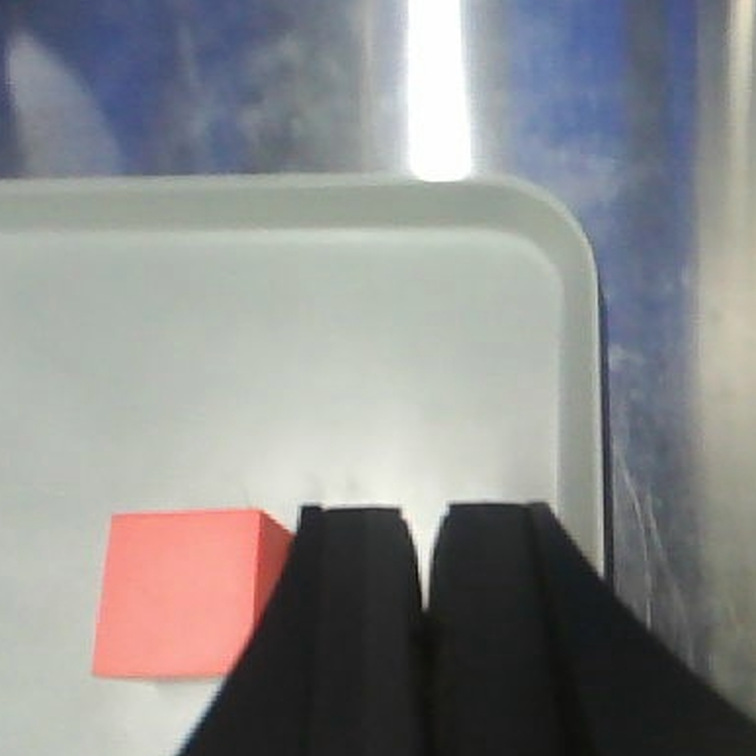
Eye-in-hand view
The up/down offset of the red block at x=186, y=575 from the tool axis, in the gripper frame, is 2.4 in down.
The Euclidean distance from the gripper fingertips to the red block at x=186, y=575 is 4.3 in.
